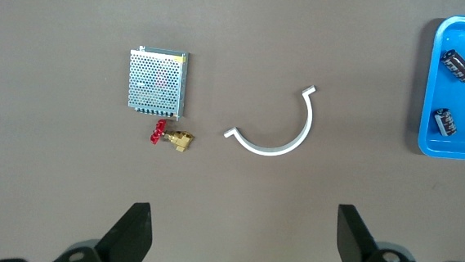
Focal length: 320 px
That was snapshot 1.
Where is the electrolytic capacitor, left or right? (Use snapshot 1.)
right
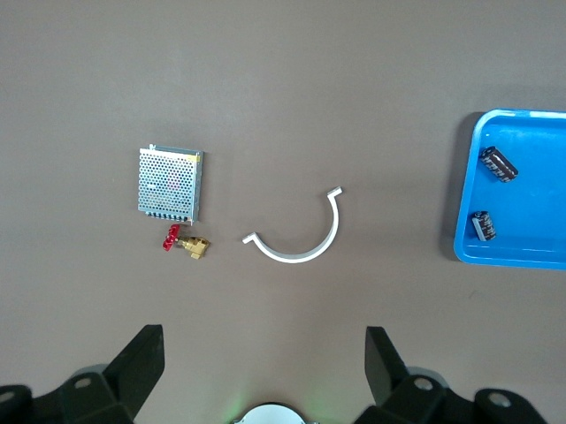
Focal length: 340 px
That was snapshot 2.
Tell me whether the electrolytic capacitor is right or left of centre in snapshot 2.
right
